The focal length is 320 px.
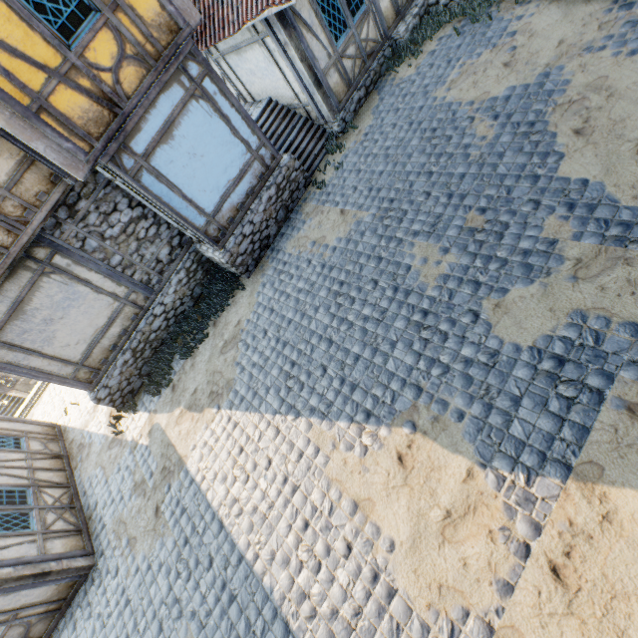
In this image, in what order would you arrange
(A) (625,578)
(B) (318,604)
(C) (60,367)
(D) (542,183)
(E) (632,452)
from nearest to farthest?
(A) (625,578) → (E) (632,452) → (B) (318,604) → (D) (542,183) → (C) (60,367)

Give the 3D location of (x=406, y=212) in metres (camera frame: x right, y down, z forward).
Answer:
(1.84, -2.24, 6.74)

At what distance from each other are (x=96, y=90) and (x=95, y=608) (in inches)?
405

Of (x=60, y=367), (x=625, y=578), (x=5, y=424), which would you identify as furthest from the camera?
(x=5, y=424)

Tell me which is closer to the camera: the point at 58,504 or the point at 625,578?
the point at 625,578

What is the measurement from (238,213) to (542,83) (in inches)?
276

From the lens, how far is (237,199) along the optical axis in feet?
26.4

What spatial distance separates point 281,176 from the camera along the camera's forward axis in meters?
8.37

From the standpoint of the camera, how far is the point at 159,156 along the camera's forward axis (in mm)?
6586

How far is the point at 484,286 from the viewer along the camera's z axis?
5.20m

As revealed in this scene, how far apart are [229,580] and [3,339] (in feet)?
22.8

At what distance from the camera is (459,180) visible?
6.35 meters

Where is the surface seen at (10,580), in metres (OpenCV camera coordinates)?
(-5.95, 5.04, 6.15)

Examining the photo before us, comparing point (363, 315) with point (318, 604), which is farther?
point (363, 315)

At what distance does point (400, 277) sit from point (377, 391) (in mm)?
2222

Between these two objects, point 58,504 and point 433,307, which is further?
point 58,504

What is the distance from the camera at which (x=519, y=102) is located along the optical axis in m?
6.36

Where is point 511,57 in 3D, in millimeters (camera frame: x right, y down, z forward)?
(4219, -5723, 6977)

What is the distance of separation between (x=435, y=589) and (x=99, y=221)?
30.9 ft

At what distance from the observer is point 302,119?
371 inches

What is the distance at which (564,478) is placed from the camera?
3.75m

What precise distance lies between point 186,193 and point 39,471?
28.2 ft

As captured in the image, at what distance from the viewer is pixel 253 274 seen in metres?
8.70
